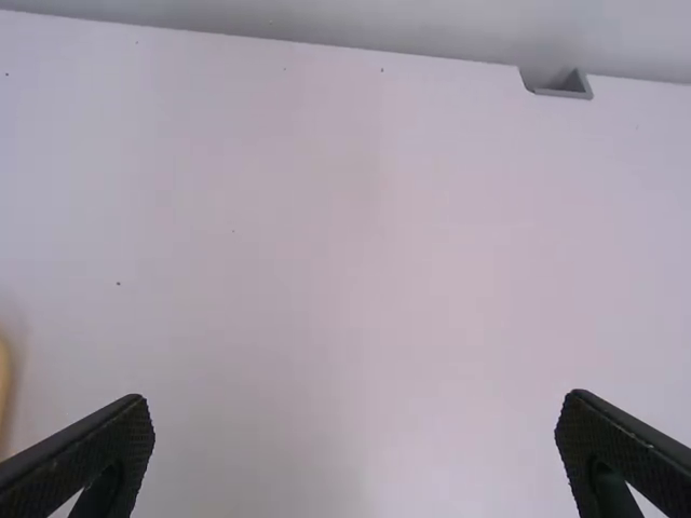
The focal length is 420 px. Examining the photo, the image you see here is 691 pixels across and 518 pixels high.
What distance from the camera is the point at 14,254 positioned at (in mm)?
207

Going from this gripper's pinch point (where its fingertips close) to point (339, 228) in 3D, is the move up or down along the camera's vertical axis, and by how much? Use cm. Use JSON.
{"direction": "up", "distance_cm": 5.5}

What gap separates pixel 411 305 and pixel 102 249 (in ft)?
0.555

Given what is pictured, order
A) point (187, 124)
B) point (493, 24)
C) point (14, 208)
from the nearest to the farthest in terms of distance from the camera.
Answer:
point (14, 208) < point (187, 124) < point (493, 24)

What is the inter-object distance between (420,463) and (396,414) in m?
0.026

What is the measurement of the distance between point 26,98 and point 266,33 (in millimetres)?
171

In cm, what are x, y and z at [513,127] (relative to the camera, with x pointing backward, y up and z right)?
(-32.4, 10.5, 12.3)

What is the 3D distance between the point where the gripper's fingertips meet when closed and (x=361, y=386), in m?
0.127

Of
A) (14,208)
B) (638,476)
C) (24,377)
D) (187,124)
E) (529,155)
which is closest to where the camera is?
(638,476)

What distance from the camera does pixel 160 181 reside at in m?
0.241

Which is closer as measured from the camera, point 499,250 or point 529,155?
point 499,250

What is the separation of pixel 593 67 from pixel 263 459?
437 millimetres

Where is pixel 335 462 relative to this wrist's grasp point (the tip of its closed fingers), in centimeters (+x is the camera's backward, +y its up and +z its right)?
(-10.6, -6.1, -1.0)

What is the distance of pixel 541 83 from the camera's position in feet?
1.279

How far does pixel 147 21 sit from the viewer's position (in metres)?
0.307

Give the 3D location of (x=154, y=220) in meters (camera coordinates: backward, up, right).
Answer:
(-0.230, 0.023, -0.110)

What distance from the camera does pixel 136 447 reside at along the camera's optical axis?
88mm

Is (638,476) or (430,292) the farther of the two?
(430,292)

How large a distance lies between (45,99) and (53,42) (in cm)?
4.7

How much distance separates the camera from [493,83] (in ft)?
1.120

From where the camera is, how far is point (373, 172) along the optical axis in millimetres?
277

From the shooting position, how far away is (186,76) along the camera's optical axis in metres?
0.275

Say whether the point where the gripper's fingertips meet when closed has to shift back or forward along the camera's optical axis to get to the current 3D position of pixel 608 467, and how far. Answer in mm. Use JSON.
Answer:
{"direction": "back", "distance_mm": 17}

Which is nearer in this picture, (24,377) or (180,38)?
(24,377)

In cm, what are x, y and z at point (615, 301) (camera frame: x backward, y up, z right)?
(-27.7, -2.6, 17.3)

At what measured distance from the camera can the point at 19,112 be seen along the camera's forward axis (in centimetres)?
23.9

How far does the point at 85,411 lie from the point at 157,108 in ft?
0.587
